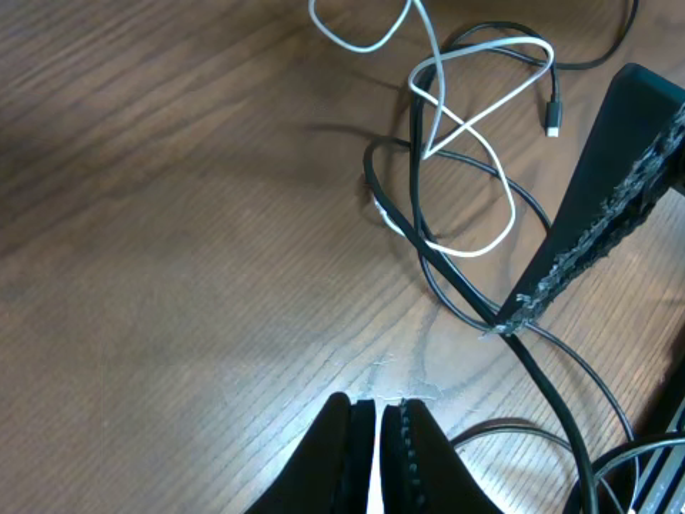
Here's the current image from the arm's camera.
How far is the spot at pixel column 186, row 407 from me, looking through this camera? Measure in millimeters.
About 280 millimeters from the camera.

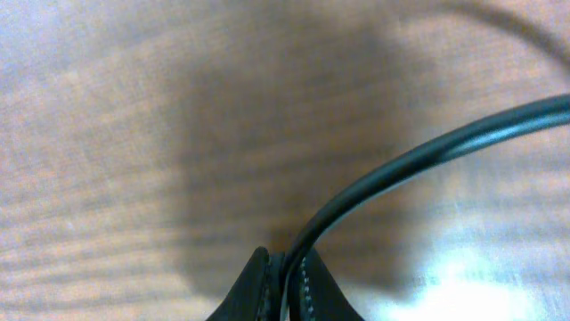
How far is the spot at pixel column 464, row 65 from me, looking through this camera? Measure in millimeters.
About 84 millimeters from the camera.

